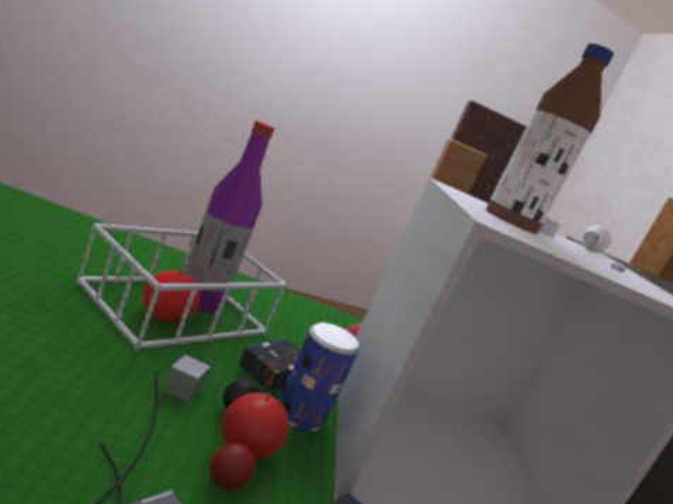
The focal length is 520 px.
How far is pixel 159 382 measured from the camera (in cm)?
62.3

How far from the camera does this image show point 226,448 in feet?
1.649

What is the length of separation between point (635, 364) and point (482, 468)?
248 mm

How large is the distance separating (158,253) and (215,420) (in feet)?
1.089

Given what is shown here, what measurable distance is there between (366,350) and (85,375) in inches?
12.97

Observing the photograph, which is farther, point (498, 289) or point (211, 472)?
point (498, 289)

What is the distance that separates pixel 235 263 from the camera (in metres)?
0.817

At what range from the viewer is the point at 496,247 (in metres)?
0.753

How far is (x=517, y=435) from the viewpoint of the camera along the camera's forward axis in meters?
0.770

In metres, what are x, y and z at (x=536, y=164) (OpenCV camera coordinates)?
(0.218, -0.095, 0.559)

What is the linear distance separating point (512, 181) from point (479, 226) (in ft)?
0.486

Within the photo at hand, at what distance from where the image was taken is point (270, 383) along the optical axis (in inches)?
27.12

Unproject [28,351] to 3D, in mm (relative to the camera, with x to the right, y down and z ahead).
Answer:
(-334, 109, 589)

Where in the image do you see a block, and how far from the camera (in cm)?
(186,378), 60.4 cm

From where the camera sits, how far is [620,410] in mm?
582

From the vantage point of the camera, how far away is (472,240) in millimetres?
461

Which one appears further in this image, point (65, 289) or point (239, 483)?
point (65, 289)

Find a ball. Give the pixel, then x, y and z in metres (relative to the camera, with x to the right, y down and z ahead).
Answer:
[232, 466], at (-0.097, 0.201, 0.489)

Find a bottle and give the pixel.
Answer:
(551, 143)

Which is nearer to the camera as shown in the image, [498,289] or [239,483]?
[239,483]
